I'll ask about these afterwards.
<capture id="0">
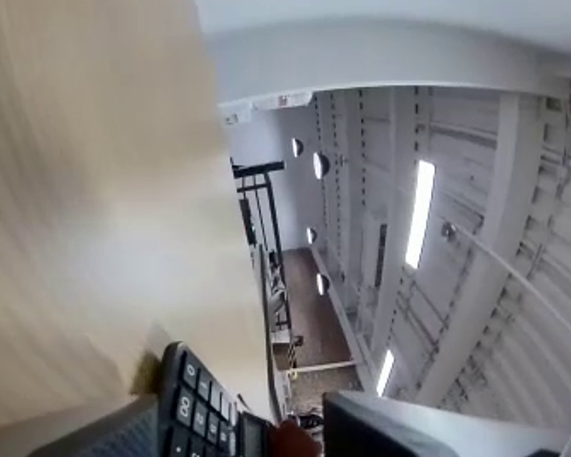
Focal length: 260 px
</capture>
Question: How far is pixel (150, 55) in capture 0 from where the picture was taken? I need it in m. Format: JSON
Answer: {"value_m": 0.2}

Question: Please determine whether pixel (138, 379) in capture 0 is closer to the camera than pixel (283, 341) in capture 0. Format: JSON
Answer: {"value": true}

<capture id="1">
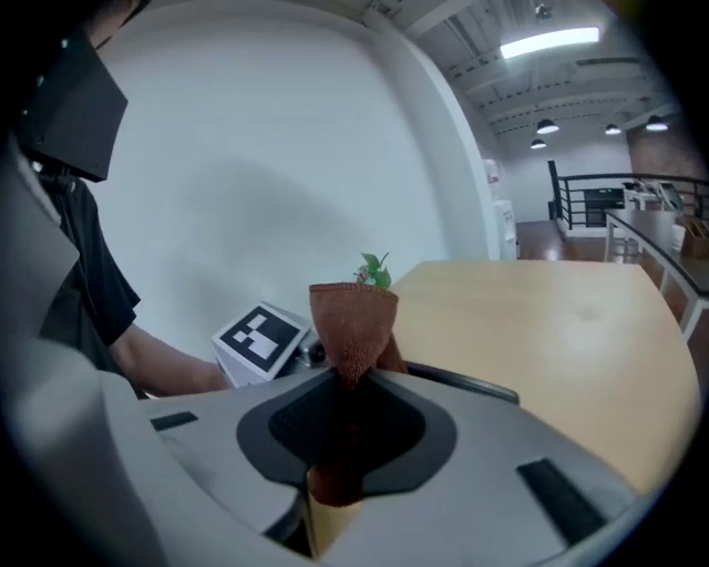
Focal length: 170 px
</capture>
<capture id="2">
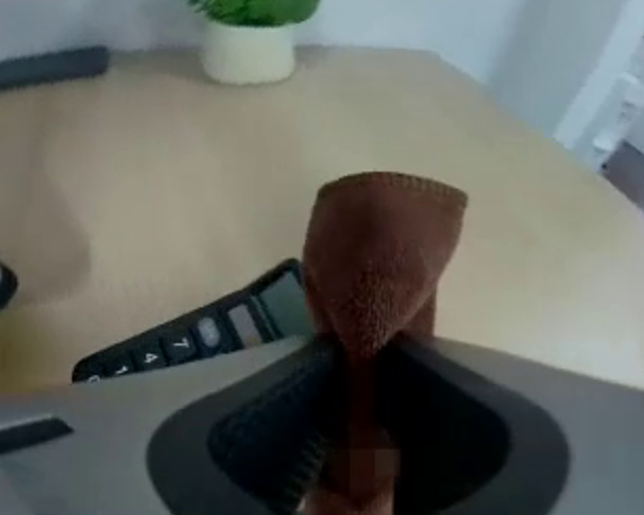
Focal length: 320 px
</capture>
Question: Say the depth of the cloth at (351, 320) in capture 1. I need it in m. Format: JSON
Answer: {"value_m": 0.1}

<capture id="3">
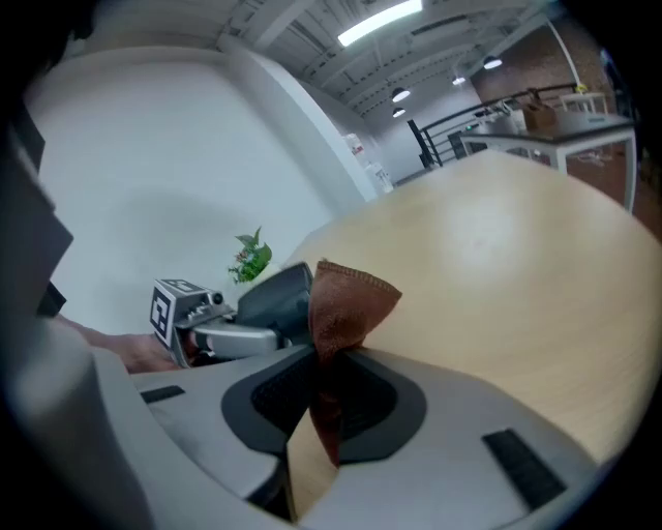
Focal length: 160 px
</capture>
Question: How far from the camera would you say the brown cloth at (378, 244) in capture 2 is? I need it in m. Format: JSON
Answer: {"value_m": 0.1}

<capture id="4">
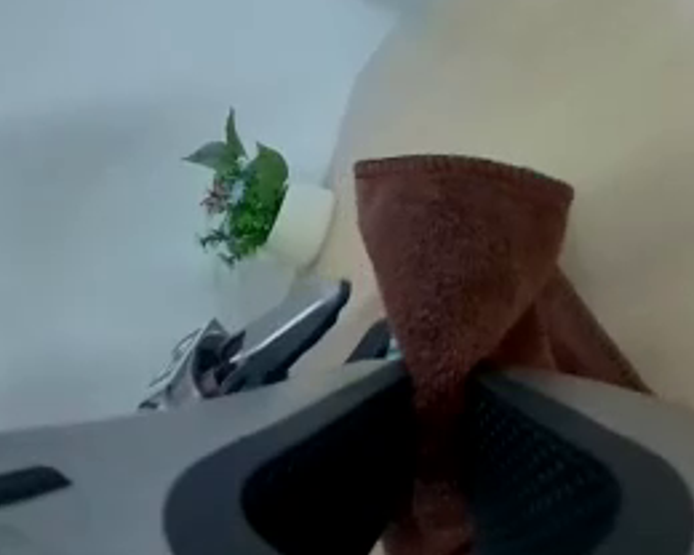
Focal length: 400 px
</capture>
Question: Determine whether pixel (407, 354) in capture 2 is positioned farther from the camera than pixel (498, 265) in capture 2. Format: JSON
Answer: {"value": false}

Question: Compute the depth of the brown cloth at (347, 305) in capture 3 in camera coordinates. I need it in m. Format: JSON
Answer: {"value_m": 0.1}

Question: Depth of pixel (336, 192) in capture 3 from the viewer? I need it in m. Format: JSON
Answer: {"value_m": 1.3}

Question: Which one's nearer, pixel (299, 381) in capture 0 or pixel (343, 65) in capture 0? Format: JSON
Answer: {"value": "pixel (343, 65) in capture 0"}

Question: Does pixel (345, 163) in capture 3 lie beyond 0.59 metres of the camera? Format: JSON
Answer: {"value": true}

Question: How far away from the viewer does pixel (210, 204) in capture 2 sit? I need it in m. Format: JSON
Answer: {"value_m": 0.3}

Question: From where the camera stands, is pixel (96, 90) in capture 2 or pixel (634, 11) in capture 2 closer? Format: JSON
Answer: {"value": "pixel (96, 90) in capture 2"}

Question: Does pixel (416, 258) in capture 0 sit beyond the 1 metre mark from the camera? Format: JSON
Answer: {"value": true}

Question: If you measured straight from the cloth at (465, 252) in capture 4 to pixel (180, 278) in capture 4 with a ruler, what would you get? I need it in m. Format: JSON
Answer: {"value_m": 0.6}

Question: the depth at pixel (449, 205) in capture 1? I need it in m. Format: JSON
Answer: {"value_m": 1.1}

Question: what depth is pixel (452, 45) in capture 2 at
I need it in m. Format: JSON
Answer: {"value_m": 0.7}

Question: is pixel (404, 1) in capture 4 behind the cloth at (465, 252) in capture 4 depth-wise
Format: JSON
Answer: {"value": true}

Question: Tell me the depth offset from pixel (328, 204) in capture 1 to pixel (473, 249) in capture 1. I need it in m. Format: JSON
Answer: {"value_m": 0.5}

